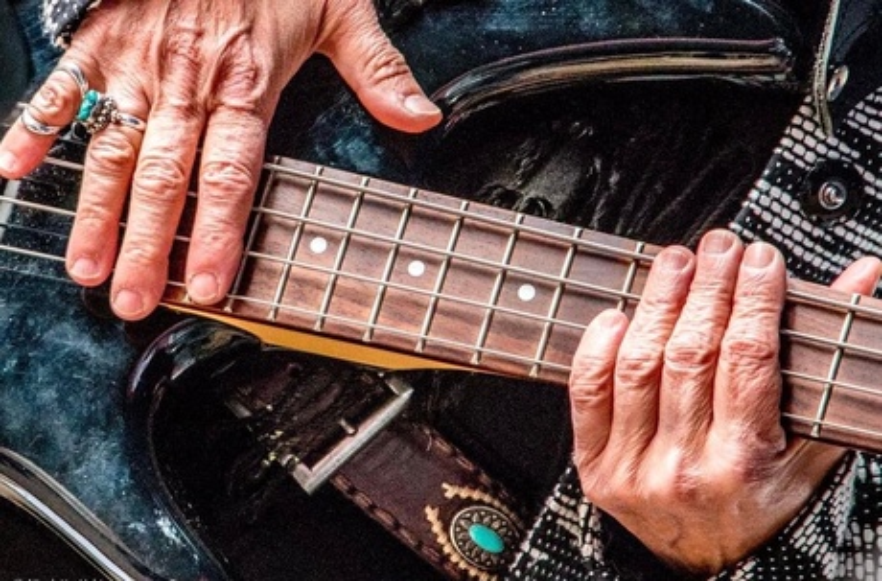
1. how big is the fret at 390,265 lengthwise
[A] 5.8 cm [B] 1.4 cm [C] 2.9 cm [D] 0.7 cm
A
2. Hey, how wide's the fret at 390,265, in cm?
0.3 cm.
